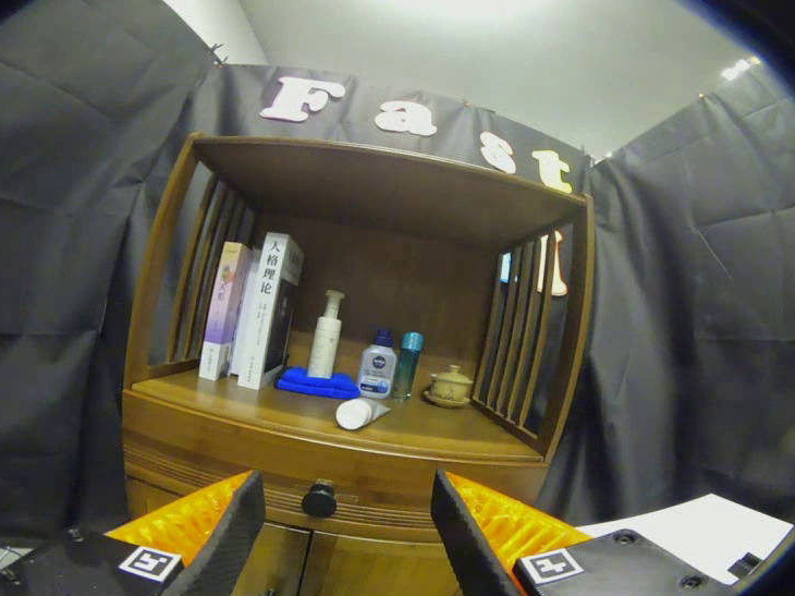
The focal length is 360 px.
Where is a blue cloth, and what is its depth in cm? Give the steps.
Position in the image: (329, 388)
Endpoints: (280, 377), (357, 389)
Apparent size = sqrt((357 - 280)^2 + (389 - 377)^2) = 78 px
Physical size ≈ 12.8 cm
Distance = focal length * physical size / apparent size = 360 * 12.8 / 78 = 59.1 cm
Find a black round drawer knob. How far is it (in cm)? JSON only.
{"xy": [319, 502], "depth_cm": 33.0}
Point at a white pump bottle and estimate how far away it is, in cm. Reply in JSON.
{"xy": [329, 325], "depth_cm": 62.4}
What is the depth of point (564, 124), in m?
1.426
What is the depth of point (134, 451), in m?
0.369
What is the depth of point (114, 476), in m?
0.771
